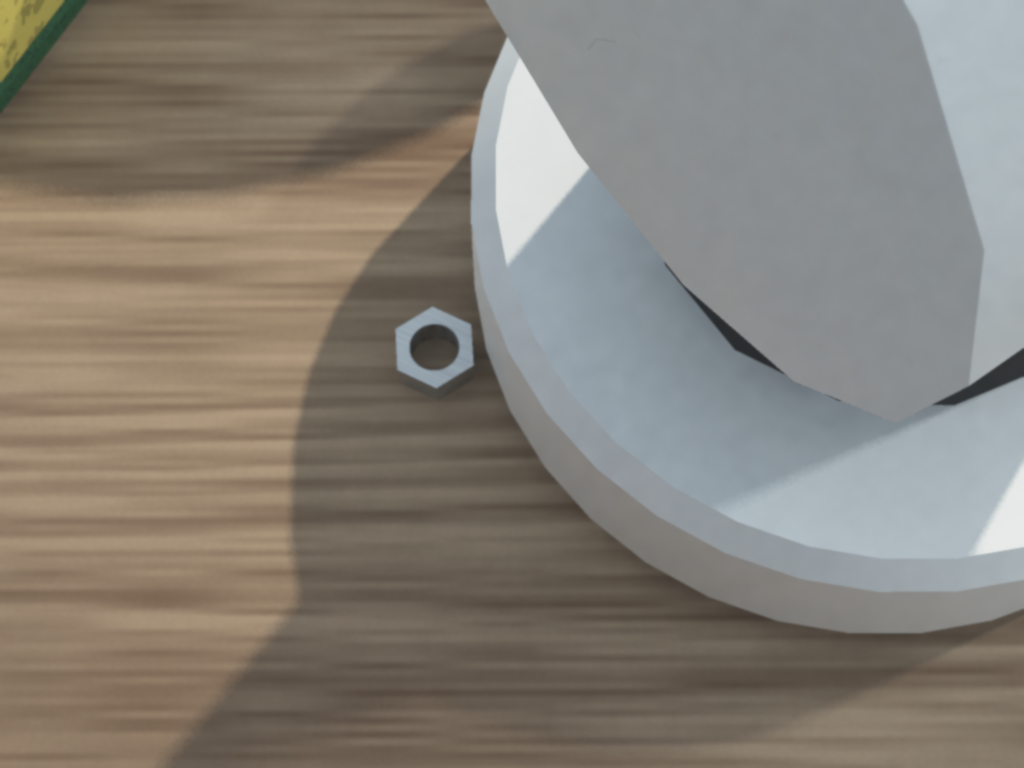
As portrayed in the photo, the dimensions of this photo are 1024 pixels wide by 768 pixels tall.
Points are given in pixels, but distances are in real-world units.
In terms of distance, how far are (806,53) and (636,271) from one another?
12.9 centimetres

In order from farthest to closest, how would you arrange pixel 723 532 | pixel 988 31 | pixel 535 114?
pixel 535 114 → pixel 723 532 → pixel 988 31

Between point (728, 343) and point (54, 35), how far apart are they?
141 millimetres

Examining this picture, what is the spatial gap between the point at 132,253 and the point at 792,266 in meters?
0.17

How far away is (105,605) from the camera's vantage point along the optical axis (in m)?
0.32

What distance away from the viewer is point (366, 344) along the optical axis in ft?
1.11

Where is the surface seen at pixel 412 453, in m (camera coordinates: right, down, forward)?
(-0.017, 0.012, 0.332)

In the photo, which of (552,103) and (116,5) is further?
(116,5)

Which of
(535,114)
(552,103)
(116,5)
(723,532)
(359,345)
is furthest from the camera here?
(116,5)

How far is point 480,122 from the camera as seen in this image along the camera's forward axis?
0.32 metres

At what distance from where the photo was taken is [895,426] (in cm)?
29.6

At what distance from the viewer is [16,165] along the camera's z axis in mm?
351

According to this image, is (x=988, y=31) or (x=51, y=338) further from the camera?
(x=51, y=338)

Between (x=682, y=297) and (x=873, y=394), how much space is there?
94 mm

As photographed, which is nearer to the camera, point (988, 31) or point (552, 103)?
point (988, 31)

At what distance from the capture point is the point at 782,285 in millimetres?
216

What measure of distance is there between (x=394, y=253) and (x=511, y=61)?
0.144 ft

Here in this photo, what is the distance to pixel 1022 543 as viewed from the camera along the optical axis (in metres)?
0.29

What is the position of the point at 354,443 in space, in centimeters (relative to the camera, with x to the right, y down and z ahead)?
(-2.7, 1.0, 33.3)

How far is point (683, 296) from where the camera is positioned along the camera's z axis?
0.996ft

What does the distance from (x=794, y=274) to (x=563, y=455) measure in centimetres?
10.4

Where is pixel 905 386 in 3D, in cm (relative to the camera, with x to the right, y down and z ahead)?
(4.1, 0.0, 20.2)

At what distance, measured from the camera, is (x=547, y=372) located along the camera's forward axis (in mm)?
301
